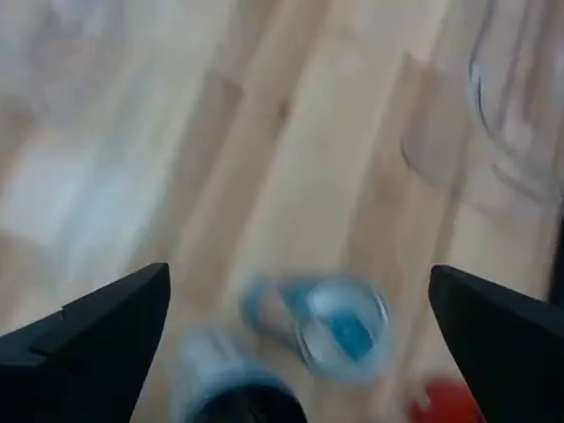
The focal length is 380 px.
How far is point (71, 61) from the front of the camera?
27.7 centimetres

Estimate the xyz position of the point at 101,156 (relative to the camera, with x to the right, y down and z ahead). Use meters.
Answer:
(-0.136, -0.041, 0.279)

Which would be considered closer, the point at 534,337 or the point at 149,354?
the point at 534,337

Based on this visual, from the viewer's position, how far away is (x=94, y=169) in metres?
0.277

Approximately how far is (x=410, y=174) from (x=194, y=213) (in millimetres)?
205

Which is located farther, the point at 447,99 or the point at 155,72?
the point at 447,99

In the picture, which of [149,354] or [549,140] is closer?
[149,354]

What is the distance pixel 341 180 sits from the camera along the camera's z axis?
34.1cm

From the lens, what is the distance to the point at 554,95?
1.416ft

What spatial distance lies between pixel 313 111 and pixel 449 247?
0.184 metres

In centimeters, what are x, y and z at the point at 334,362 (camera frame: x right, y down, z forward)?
(2.5, 7.2, 18.1)

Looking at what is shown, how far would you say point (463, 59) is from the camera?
396mm

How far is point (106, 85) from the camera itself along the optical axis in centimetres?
28.4

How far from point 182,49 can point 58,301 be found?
0.215m

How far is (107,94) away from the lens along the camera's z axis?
0.284 m

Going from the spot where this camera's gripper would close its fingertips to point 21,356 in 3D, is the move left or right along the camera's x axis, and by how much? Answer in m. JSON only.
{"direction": "left", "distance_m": 0.044}

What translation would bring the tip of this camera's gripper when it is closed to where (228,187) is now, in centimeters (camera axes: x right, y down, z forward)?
(-4.9, -4.0, 19.8)

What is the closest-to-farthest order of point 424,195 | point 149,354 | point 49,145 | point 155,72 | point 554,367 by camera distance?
point 554,367
point 149,354
point 49,145
point 155,72
point 424,195

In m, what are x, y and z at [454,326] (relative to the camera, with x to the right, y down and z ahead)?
(0.042, 0.028, 0.095)

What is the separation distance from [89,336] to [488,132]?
42.6cm

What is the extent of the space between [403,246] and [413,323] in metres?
0.071

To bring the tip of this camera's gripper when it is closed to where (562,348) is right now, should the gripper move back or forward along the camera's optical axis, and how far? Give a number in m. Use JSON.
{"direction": "back", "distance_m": 0.045}

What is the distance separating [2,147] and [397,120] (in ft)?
1.073

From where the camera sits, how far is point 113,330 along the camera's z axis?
0.237ft

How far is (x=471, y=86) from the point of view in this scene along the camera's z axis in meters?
0.396

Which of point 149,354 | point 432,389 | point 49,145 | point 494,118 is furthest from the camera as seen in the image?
point 494,118

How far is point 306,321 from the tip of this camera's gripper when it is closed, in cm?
7.6
